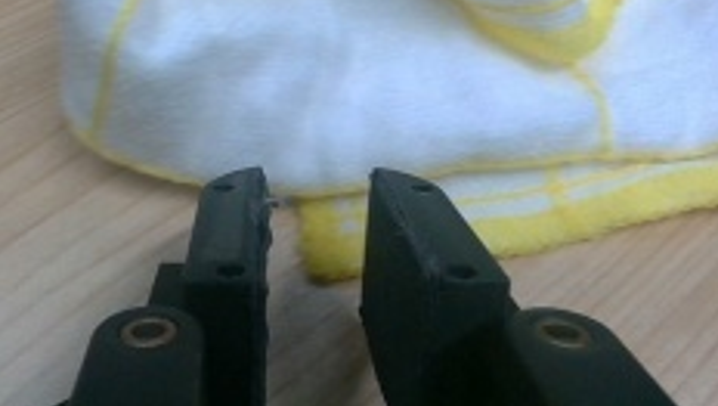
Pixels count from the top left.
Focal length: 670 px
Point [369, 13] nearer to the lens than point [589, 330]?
no
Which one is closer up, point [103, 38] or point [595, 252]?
point [103, 38]
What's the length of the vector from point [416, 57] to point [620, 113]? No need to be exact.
4 centimetres
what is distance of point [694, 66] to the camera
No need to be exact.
14 centimetres
